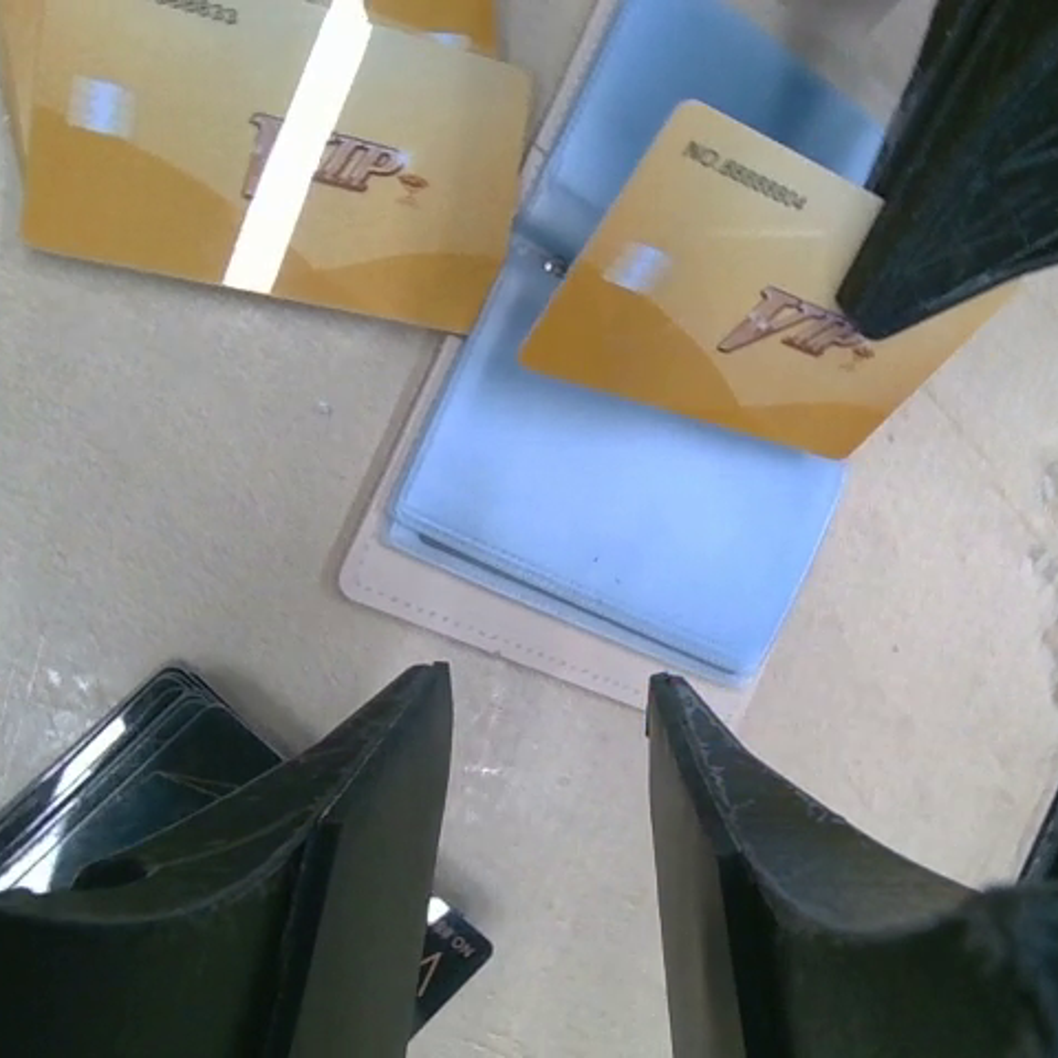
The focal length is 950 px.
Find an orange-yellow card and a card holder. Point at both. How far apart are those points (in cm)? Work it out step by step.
Orange-yellow card: at (697, 325), depth ≈ 16.9 cm
Card holder: at (613, 512), depth ≈ 21.0 cm
Gap in the image plane ≈ 3.5 cm
Depth gap = 21.0 - 16.9 = 4.1 cm
Total distance = sqrt(gap in the image plane^2 + depth gap^2) = sqrt(3.5^2 + 4.1^2) = 5.4 cm
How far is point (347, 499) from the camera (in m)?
0.197
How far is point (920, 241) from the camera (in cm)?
15.6
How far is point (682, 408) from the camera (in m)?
0.183
